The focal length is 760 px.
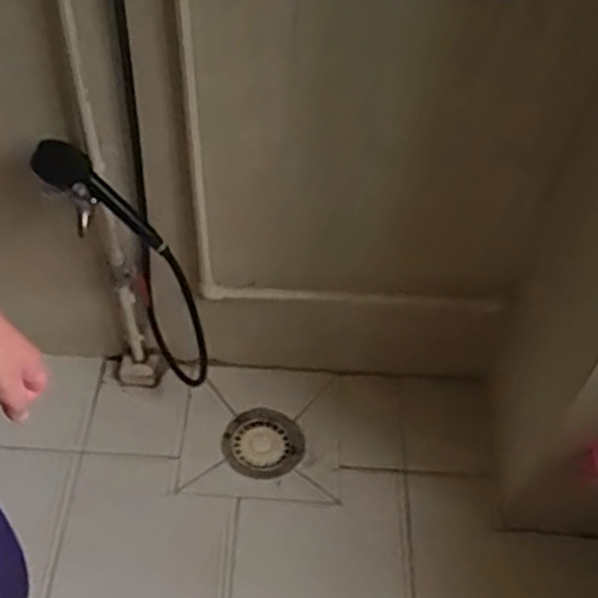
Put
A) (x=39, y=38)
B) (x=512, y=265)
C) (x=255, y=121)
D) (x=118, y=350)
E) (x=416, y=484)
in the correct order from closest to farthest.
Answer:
1. (x=39, y=38)
2. (x=255, y=121)
3. (x=512, y=265)
4. (x=416, y=484)
5. (x=118, y=350)

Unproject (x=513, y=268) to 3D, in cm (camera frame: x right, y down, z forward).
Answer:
(34.4, -4.8, 126.7)

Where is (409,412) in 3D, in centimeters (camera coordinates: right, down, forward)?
(20.8, 21.6, 146.1)

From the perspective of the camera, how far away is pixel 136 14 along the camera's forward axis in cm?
101.5

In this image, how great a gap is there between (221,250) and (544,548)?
0.754m

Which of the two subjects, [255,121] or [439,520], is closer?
[255,121]

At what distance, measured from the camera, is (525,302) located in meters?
1.299

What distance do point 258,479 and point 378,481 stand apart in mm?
220

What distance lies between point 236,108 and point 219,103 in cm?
2.6

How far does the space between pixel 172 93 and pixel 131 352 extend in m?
0.577

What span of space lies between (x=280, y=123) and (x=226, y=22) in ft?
0.561

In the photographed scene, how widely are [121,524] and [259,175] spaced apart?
0.642 m

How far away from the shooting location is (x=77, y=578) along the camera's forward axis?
1206 millimetres

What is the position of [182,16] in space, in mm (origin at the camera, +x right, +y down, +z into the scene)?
(-154, -369, 1008)

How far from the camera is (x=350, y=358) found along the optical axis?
1451 millimetres

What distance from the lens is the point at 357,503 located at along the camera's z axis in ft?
4.481

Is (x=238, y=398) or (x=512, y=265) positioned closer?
(x=512, y=265)

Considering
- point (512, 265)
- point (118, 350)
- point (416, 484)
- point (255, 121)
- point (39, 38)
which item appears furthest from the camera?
point (118, 350)

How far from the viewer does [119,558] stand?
1.243m

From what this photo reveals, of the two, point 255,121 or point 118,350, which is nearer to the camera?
point 255,121

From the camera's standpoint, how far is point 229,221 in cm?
123.7

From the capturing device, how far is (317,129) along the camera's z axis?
1.115 m

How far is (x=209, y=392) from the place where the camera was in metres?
1.490
